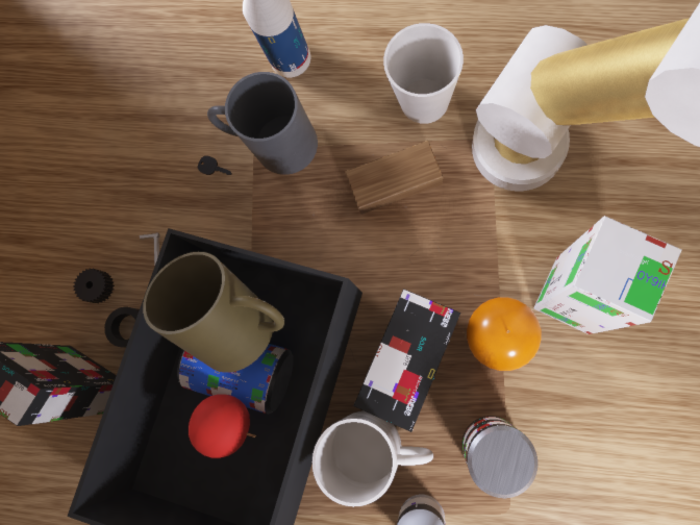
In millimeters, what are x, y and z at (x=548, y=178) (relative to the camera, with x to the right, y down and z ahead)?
(235, -99, 692)

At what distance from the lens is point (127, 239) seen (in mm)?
774

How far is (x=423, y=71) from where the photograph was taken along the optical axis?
2.417 ft

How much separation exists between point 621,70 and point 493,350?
307 mm

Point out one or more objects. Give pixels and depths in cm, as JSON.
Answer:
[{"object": "box", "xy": [407, 359], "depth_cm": 62.6}, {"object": "gear", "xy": [94, 285], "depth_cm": 74.7}, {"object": "block", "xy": [394, 177], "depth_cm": 70.7}, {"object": "cup", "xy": [423, 70], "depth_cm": 73.5}]

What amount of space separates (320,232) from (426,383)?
0.770 ft

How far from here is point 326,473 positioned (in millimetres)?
627

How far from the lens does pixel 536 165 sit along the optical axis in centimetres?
68.1

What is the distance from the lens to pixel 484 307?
640 mm

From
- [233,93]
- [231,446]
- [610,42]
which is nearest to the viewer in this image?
[610,42]

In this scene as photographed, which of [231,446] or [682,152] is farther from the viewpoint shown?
[682,152]

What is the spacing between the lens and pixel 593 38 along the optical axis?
735mm

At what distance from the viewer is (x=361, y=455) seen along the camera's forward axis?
0.684 metres

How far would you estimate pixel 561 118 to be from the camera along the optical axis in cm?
52.3

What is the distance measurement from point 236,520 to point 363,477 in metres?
0.153

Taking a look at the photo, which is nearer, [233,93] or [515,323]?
[515,323]

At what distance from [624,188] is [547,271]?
139 mm

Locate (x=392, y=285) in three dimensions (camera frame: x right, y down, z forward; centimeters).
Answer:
(5.1, 2.8, 71.6)
